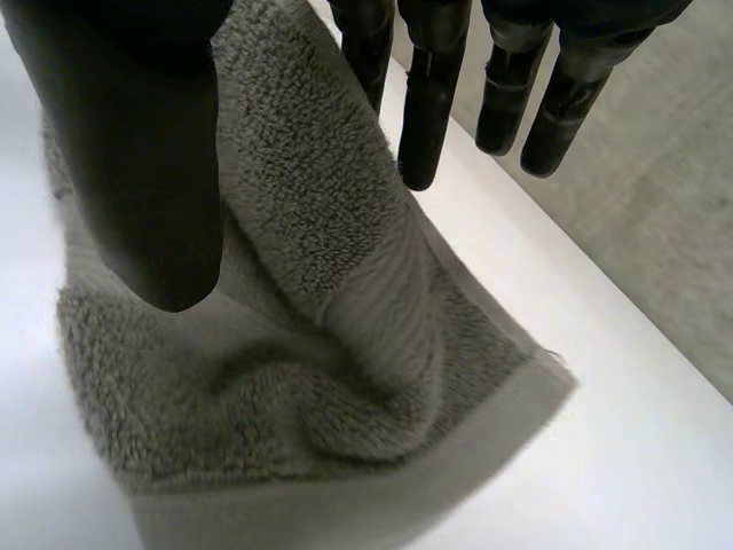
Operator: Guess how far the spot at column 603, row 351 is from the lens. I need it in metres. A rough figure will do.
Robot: 0.41
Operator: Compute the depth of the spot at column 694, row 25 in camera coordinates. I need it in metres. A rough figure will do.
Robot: 0.55
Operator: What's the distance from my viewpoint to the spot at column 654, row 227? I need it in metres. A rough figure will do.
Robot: 0.57
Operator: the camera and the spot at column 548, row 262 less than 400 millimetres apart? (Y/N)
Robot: N.
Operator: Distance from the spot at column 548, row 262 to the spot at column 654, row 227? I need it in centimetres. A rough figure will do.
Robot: 18
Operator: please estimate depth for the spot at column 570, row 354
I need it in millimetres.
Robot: 368
